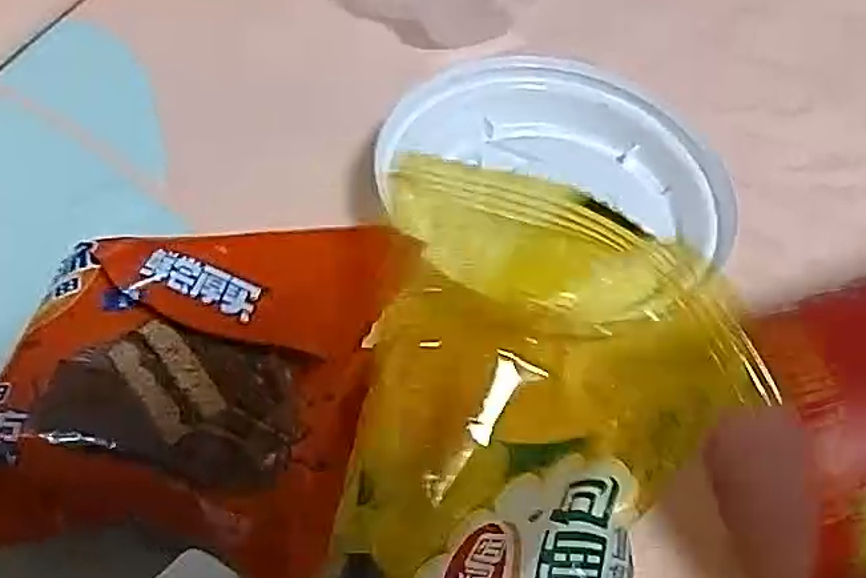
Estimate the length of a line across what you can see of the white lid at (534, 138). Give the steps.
Actual size ≈ 9.6 cm
Endpoints: (392, 109), (729, 180)
Size in pixels = √((729 - 392)² + (180 - 109)²) = 344 px
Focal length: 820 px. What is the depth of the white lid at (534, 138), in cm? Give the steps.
Distance = focal length · actual size / size in pixels = 820 · 9.6 / 344 = 22.9 cm
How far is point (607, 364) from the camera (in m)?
0.115
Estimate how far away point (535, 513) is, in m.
0.109
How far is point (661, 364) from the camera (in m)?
0.115
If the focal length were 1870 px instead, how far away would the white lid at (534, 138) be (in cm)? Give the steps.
Distance = focal length · actual size / size in pixels = 1870 · 9.6 / 344 = 52.2 cm
